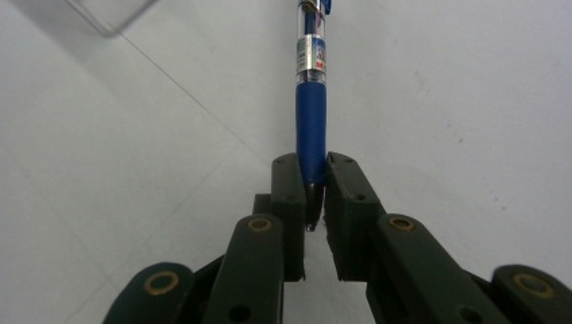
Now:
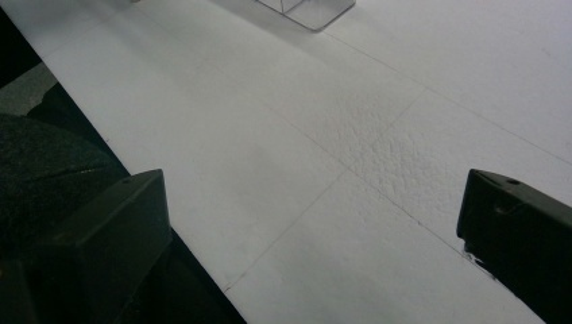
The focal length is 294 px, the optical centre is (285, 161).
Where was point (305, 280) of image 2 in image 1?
out of view
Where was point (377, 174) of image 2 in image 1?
hidden
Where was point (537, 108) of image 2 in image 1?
[382, 181]
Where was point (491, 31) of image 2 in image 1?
[354, 37]
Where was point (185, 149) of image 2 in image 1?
out of view
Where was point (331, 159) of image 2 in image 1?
[88, 264]
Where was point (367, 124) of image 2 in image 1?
[147, 205]
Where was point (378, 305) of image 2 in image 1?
out of view
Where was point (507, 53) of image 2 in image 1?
[367, 78]
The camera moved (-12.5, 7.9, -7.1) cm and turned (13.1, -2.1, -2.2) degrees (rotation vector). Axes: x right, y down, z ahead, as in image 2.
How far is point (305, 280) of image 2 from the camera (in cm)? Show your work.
Match in image 1: out of view, so can't triangulate
Depth: about 16.8 cm
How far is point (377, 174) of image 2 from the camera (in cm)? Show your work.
Match in image 1: hidden, so can't triangulate
Depth: about 19.3 cm
